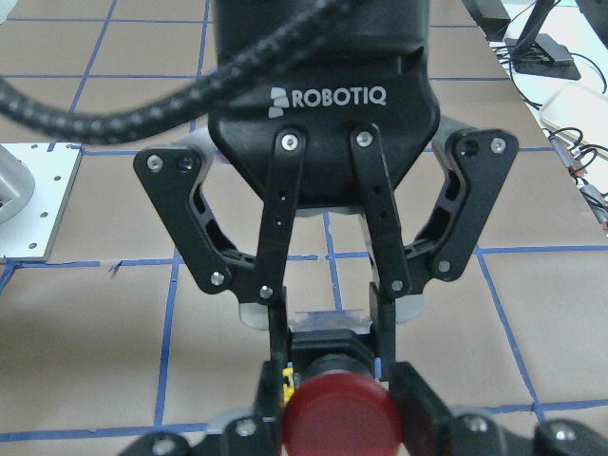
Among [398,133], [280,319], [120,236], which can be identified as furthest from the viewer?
[120,236]

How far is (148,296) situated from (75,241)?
0.161 metres

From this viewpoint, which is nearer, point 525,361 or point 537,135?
point 525,361

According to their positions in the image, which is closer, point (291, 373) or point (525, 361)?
point (291, 373)

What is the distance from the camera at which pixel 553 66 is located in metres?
1.167

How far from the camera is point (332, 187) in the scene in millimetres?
166

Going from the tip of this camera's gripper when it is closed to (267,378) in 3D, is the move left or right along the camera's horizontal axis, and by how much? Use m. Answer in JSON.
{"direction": "left", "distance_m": 0.025}

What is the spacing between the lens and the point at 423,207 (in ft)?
2.499

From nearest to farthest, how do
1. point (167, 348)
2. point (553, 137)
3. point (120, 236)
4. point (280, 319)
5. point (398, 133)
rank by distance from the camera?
point (398, 133) < point (280, 319) < point (167, 348) < point (120, 236) < point (553, 137)

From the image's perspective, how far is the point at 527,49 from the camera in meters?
1.165

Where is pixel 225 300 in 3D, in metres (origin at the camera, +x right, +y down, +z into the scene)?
(-0.115, 0.104, 0.633)

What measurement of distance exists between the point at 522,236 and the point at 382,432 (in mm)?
714

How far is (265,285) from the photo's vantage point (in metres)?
0.174

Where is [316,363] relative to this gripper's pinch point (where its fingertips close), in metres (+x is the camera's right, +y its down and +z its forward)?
(-0.008, -0.009, 0.000)

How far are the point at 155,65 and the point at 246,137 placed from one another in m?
0.947

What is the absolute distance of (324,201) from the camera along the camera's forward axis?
0.551 ft

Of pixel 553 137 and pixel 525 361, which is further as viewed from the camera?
pixel 553 137

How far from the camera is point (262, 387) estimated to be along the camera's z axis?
0.466 feet

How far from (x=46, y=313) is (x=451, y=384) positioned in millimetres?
555

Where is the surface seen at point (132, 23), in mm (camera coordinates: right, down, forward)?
(-431, -509, 1095)

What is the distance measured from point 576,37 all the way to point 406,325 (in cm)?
116.1

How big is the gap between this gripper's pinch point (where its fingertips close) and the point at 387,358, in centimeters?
2.9

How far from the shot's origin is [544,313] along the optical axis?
0.649 metres

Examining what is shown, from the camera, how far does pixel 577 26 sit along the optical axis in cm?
132.8

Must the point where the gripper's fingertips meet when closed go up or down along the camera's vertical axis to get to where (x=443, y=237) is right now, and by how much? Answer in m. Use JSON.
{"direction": "up", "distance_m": 0.054}

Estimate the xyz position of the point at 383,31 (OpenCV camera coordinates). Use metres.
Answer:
(0.024, -0.061, 0.138)

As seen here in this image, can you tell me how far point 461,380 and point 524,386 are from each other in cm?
8.5
